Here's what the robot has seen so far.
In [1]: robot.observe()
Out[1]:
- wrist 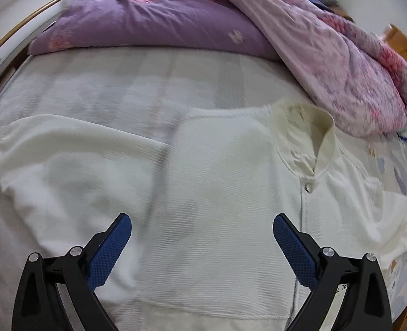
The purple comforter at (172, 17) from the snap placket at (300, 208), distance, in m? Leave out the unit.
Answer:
0.488
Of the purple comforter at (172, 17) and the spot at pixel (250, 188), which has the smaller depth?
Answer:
spot at pixel (250, 188)
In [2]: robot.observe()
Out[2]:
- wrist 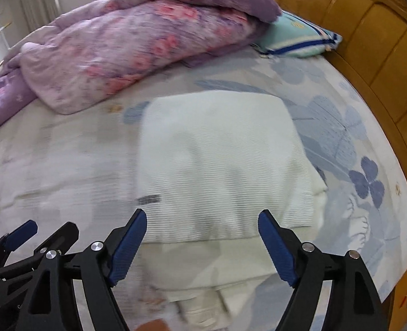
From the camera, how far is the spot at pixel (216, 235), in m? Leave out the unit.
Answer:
0.201
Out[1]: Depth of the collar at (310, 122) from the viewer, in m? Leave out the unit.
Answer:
0.320
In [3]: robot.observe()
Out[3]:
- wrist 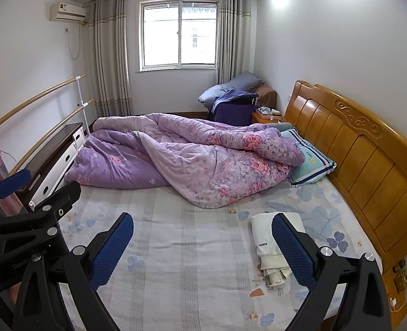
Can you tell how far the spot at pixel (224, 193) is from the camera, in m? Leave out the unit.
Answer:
0.939
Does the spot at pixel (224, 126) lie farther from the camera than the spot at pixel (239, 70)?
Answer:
no
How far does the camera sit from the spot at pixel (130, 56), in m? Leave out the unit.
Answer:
2.533
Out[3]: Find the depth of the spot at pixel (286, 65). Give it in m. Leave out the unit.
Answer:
1.817
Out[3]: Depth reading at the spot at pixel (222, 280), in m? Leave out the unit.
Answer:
0.618
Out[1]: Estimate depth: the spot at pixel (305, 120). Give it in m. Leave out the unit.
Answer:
0.321
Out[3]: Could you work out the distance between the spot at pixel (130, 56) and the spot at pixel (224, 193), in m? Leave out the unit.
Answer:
3.013
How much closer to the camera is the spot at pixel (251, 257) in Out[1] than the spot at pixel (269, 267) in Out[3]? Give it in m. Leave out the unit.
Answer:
0.407
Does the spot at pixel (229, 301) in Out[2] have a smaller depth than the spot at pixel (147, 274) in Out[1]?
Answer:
no
